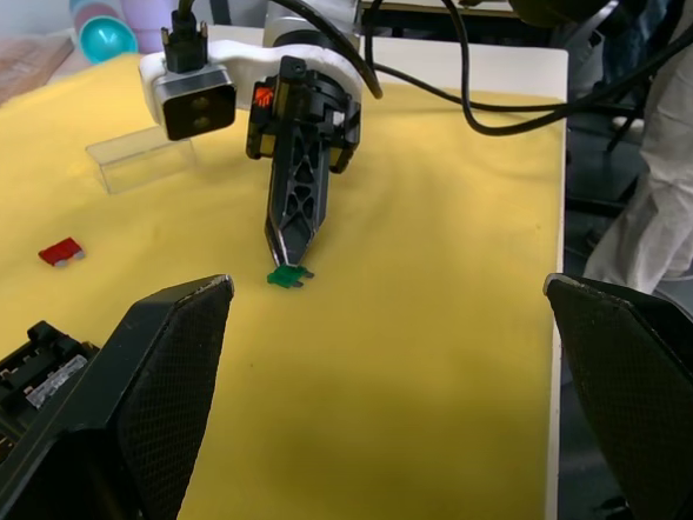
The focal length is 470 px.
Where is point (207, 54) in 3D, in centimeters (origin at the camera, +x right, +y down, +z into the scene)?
(-7.0, -10.4, 23.3)

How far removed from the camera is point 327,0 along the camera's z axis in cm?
26.1

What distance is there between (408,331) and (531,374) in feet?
0.175

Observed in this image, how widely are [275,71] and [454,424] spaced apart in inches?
7.82

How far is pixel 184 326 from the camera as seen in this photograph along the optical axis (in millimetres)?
75

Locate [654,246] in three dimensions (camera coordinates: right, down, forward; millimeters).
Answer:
(715, -32, 1062)

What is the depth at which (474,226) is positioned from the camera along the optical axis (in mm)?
270

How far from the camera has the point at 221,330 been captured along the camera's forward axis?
9.6 cm

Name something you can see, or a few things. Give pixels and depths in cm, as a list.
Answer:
- cover (147,160): 31.9 cm

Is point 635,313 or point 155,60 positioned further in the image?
point 155,60

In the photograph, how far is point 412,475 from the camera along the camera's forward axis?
0.157 m

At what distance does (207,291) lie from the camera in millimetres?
88

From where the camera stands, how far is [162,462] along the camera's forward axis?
0.067m

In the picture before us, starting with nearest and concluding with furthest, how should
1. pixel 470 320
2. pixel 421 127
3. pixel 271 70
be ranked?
pixel 470 320 < pixel 271 70 < pixel 421 127

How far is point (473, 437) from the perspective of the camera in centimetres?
16.8

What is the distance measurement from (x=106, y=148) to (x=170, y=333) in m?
0.292

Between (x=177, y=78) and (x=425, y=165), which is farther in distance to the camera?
(x=425, y=165)

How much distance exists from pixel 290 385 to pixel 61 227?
0.186 meters
